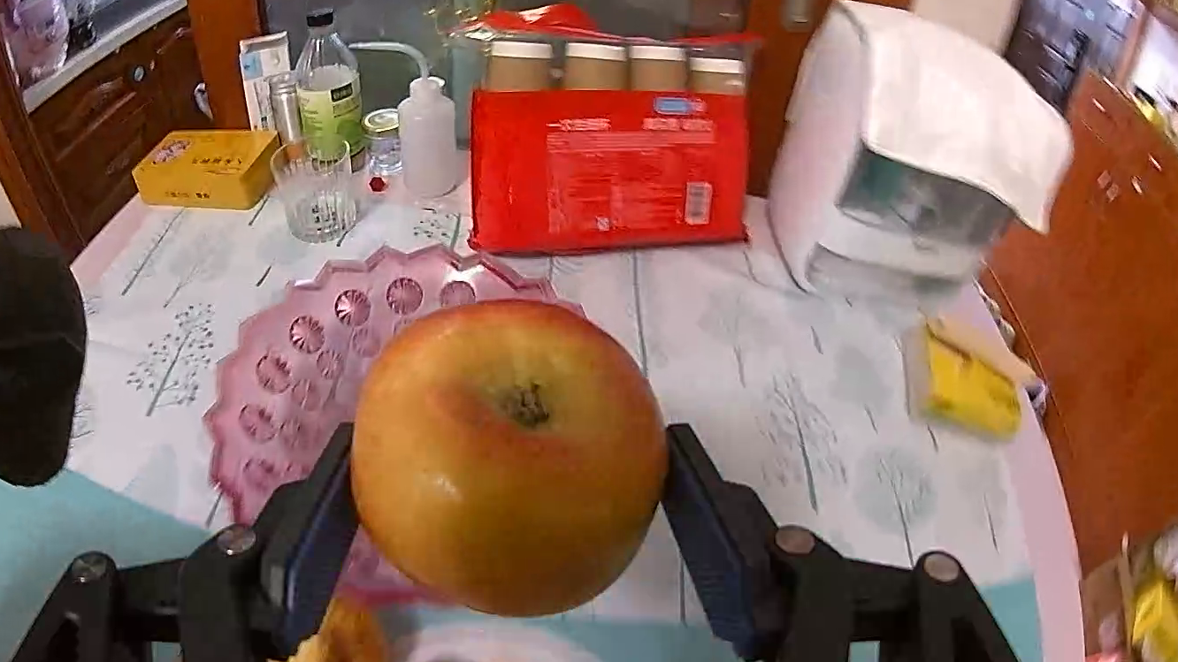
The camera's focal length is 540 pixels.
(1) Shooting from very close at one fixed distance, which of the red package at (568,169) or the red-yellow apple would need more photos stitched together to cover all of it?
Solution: The red package.
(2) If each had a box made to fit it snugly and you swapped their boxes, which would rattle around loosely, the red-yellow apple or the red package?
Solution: The red-yellow apple.
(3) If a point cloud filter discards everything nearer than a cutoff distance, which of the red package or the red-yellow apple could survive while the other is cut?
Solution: The red package.
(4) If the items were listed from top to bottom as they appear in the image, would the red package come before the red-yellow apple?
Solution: Yes.
